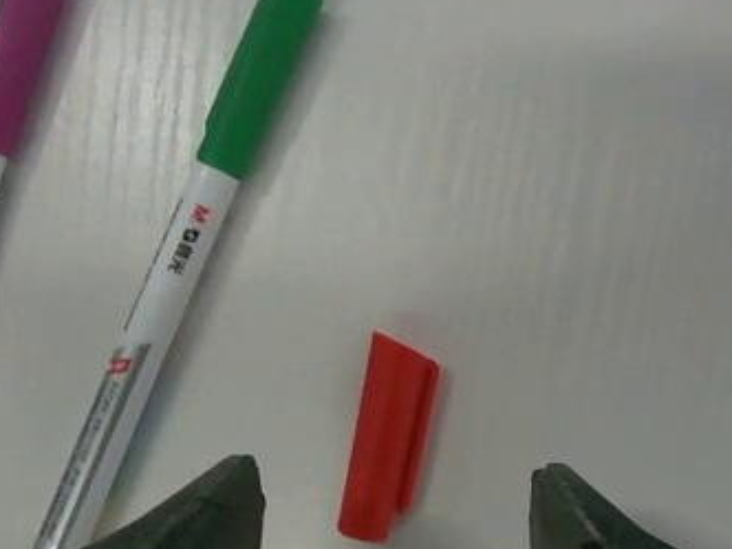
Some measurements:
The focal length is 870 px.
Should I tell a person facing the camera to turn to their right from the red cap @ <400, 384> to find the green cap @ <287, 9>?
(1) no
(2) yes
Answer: 2
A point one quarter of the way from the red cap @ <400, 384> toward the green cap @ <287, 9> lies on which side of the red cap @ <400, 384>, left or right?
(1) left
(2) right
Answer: 1
